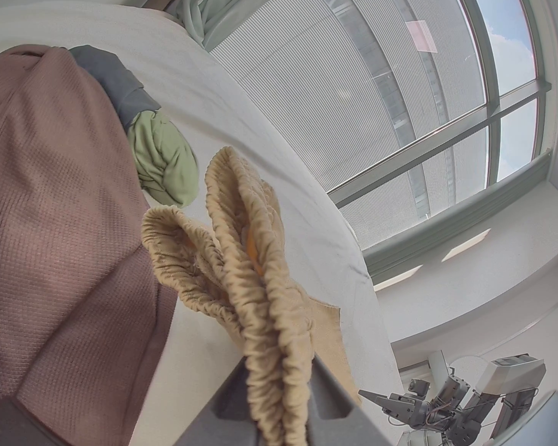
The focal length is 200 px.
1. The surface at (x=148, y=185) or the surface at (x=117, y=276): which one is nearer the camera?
the surface at (x=117, y=276)
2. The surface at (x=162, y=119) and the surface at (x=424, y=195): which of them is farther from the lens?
the surface at (x=424, y=195)
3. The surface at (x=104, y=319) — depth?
9.5 cm
